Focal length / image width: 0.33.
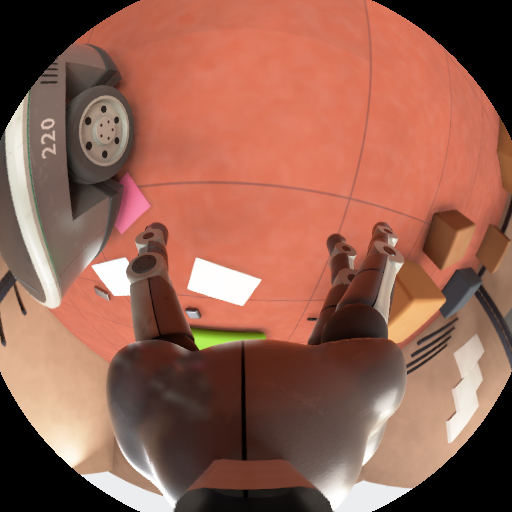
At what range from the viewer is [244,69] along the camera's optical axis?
162 millimetres

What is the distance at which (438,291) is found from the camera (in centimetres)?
31.4

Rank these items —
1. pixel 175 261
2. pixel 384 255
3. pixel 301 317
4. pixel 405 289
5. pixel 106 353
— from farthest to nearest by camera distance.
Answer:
1. pixel 106 353
2. pixel 301 317
3. pixel 175 261
4. pixel 405 289
5. pixel 384 255

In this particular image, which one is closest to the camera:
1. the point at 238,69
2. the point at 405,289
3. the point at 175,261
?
the point at 238,69

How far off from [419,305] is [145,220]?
26.99 inches

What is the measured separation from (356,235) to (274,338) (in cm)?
54.7

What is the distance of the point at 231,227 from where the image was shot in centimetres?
35.7

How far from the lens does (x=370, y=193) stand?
12.05 inches

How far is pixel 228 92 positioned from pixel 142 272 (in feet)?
1.015

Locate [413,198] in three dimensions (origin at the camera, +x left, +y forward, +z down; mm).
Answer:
(-431, 301, -157)

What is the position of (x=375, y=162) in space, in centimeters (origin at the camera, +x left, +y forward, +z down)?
(-25.7, 26.1, -20.1)

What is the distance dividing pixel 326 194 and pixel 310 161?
0.255 ft

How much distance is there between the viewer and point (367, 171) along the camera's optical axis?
27.6cm

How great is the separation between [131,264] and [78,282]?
848 millimetres

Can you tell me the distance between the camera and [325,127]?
23.0 cm

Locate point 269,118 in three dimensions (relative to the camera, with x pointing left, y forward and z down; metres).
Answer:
(-0.023, 0.225, -0.238)

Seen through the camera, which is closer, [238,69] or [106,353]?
[238,69]

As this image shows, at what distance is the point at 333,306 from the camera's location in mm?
86

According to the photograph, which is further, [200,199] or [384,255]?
[200,199]

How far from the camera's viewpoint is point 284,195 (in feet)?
1.039

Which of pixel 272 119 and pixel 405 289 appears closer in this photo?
pixel 272 119

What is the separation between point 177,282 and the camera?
456 millimetres

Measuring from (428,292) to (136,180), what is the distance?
2.571 ft
